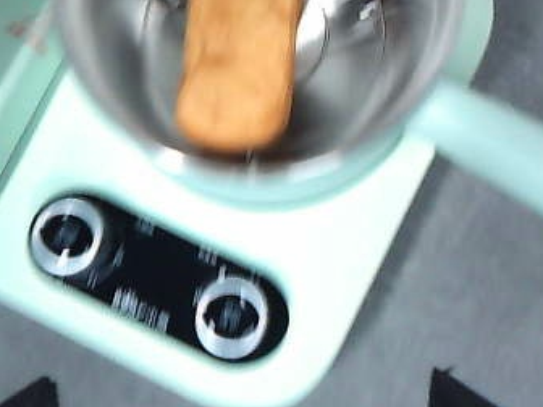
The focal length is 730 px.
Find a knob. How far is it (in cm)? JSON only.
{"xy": [231, 315], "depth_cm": 32.8}
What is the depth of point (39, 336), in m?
0.404
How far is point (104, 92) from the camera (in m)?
0.274
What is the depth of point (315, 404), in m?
0.390
